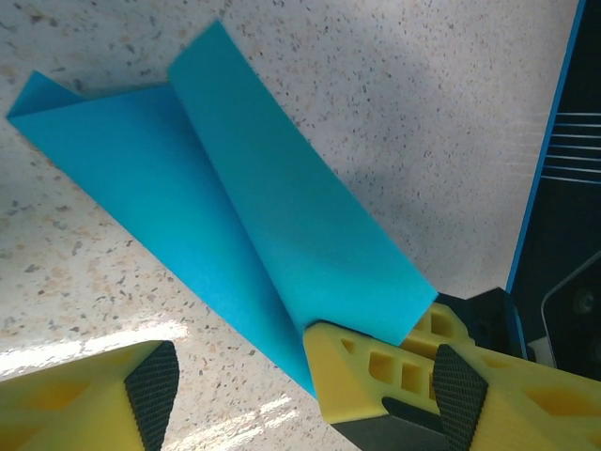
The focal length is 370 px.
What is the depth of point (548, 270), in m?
0.627
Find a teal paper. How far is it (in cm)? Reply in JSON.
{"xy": [203, 211], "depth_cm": 14.2}
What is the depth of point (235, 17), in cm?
14.5
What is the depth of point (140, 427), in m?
0.074
